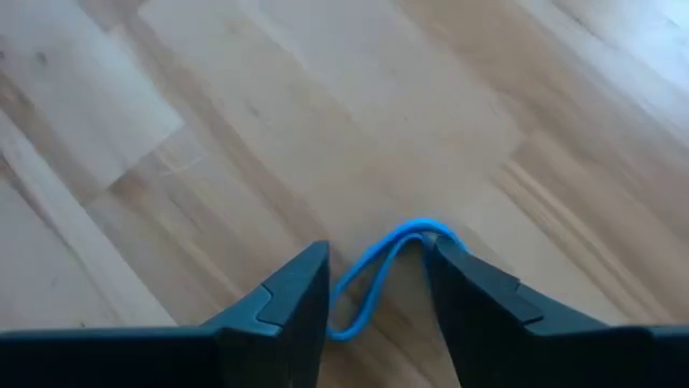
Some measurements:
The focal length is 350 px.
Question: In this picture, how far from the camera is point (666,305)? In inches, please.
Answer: approx. 4.3 inches

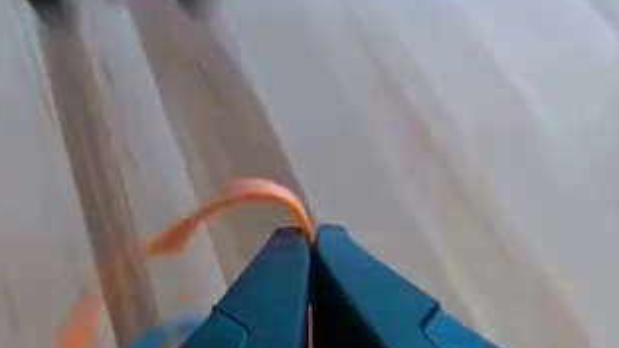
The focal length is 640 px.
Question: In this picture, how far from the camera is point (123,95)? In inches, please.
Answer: approx. 10.7 inches

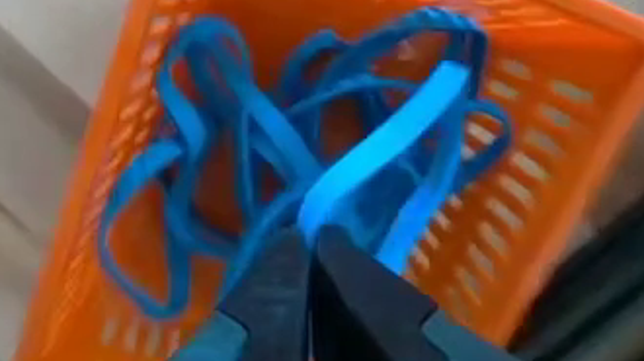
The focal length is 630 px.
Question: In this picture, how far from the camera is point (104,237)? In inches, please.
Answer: approx. 6.3 inches

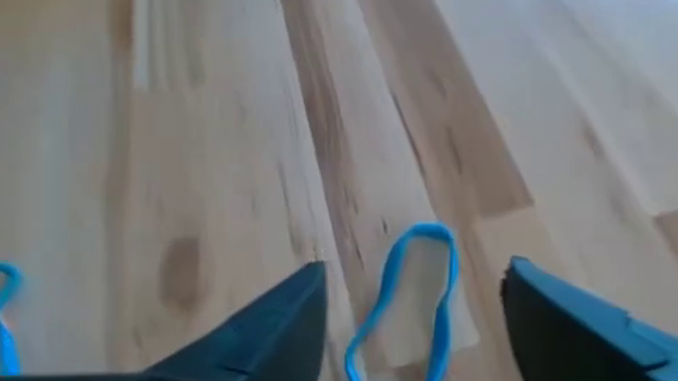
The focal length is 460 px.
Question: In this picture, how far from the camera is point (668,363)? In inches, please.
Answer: approx. 2.2 inches

